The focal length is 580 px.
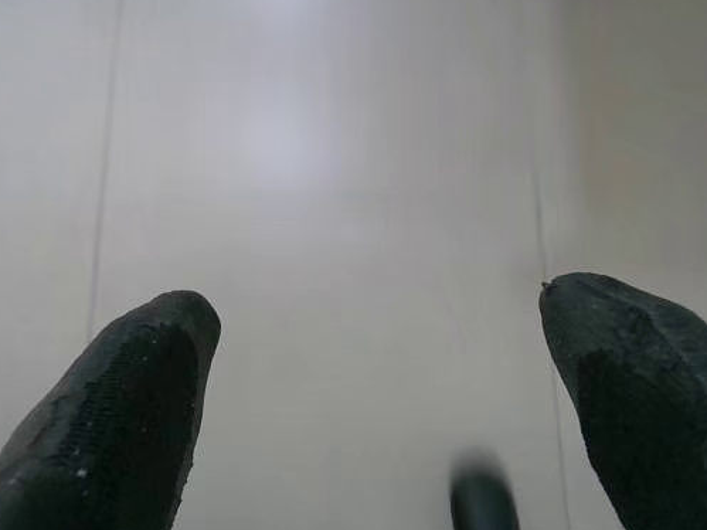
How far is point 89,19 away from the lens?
2.946 feet

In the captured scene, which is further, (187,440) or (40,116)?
(40,116)

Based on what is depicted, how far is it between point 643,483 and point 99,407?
0.066 m

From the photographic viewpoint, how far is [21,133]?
867mm

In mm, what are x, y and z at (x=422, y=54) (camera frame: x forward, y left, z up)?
(853, -104, 316)

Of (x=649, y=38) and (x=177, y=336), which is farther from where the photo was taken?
(x=649, y=38)

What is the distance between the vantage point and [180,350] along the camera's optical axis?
84mm

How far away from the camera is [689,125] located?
850 millimetres

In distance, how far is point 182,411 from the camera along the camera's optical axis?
0.082 m

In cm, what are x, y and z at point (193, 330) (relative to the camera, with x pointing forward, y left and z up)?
(9.0, 2.5, -1.0)

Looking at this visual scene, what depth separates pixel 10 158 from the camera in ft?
2.826

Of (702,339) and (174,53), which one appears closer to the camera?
(702,339)

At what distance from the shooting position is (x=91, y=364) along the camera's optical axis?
0.247 ft

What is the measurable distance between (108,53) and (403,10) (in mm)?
464

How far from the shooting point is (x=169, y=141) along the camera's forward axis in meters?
0.833

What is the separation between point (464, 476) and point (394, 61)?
0.581m

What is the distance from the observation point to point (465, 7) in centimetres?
86.3

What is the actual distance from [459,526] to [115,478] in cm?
66.1

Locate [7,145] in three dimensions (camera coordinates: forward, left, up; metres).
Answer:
(0.867, 0.532, 0.184)

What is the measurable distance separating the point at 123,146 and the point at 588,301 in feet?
2.818

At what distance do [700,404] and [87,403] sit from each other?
0.069 m
